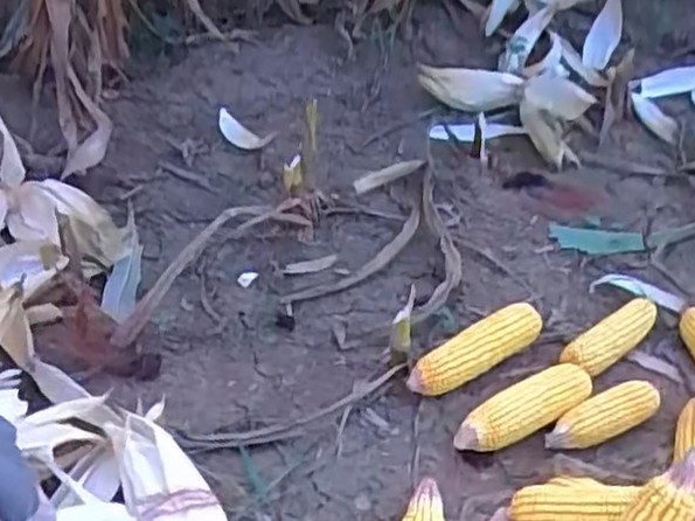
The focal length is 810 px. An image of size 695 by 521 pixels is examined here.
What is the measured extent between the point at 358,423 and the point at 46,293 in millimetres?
419

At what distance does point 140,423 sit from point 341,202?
0.622m

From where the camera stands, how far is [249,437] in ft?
3.052

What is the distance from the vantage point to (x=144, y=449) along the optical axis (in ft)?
2.707

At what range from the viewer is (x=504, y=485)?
3.038 ft

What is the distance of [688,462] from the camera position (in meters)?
0.694

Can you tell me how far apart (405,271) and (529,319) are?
0.236m

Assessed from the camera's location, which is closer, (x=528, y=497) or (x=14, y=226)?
(x=528, y=497)

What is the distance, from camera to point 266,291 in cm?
124.3

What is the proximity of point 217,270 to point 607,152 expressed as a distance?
0.802 m

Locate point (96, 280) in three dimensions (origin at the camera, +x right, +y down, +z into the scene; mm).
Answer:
(-353, 29, 1138)

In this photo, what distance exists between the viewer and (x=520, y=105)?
165.0cm

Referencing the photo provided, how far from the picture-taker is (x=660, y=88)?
1.711m

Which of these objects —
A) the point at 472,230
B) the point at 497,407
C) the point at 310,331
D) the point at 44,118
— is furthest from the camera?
the point at 44,118

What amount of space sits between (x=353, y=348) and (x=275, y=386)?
0.427 feet

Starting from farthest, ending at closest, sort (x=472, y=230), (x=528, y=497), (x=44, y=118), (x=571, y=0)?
(x=571, y=0) > (x=44, y=118) > (x=472, y=230) > (x=528, y=497)

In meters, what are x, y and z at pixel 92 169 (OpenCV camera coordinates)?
(-0.446, -0.159, 1.418)

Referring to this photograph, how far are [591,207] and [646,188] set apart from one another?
0.615 ft

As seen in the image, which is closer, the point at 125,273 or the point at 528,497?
the point at 528,497

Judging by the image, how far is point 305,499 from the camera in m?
0.865

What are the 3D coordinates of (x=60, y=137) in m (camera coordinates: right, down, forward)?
(-0.545, -0.234, 1.534)

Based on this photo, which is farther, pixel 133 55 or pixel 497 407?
pixel 133 55

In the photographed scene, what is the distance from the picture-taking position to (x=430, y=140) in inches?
65.42
